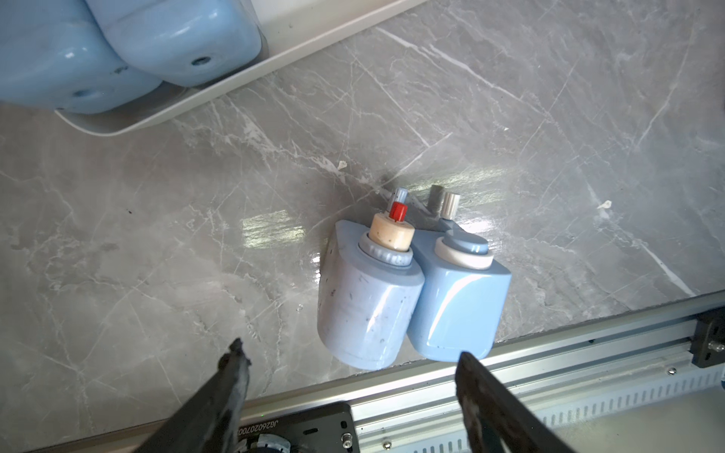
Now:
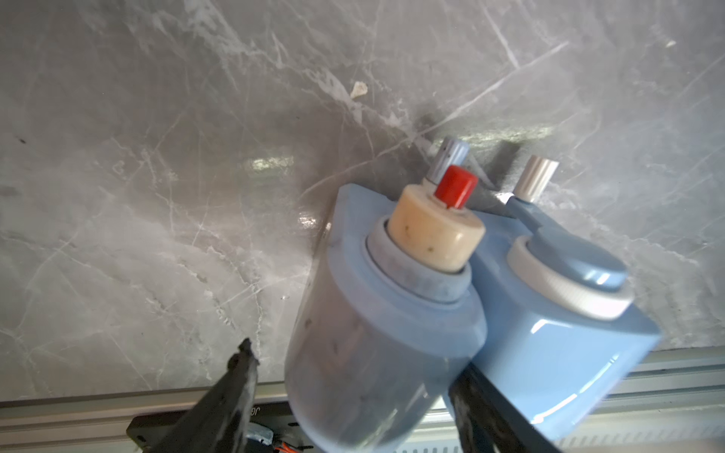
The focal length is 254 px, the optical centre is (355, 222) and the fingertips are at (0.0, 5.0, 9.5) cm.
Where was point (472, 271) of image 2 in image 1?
[413, 252]
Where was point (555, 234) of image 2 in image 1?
[456, 232]
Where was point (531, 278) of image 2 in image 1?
[443, 254]
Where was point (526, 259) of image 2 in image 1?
[441, 246]
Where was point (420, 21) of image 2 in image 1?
[372, 128]
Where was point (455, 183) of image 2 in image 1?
[397, 208]
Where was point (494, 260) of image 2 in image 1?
[428, 252]
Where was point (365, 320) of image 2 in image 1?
[364, 275]
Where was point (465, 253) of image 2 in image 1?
[407, 241]
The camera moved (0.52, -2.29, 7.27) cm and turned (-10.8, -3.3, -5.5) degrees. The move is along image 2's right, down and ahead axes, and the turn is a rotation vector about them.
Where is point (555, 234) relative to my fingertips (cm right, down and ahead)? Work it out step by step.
In image 1: (456, 232)
Lens distortion: small
With the camera's turn undone = (456, 232) rotated by (10.8, 3.3, 5.5) degrees = (475, 194)
Shift in x = 475 - 555 = -80 px
Pixels from centre = 475 - 355 = 120 px
Depth = (focal length * move right - pixels from centre * move ahead) / shift = (254 * 0.52 - 120 * 7.27) / (-80) = (132.08 - 872.4) / (-80) = -740.32 / (-80) = 9.3 cm
Right of the camera = (x - centre x) * depth / focal length = (555 - 355) * 9.3 / 254 = 7.3 cm
Down from the camera = (y - centre y) * depth / focal length = (234 - 222) * 9.3 / 254 = 0.4 cm
Offset = (right, down, depth) - fingertips = (7.3, 0.4, 9.3) - (0.0, 5.0, 9.5) = (7.3, -4.6, -0.2) cm
Is that point where the fingertips would close? no
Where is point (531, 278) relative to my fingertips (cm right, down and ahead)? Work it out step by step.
In image 1: (443, 254)
Lens distortion: small
With the camera's turn undone = (443, 254) rotated by (10.8, 3.3, 5.5) degrees = (458, 215)
Shift in x = 458 - 531 = -73 px
Pixels from centre = 458 - 355 = 103 px
Depth = (focal length * move right - pixels from centre * move ahead) / shift = (254 * 0.52 - 103 * 7.27) / (-73) = (132.08 - 748.81) / (-73) = -616.73 / (-73) = 8.4 cm
Right of the camera ~ 5.9 cm
Down from the camera ~ 1.7 cm
Offset = (right, down, depth) - fingertips = (5.9, 1.7, 8.4) - (0.0, 5.0, 9.5) = (5.9, -3.3, -1.1) cm
Is that point where the fingertips would close? no
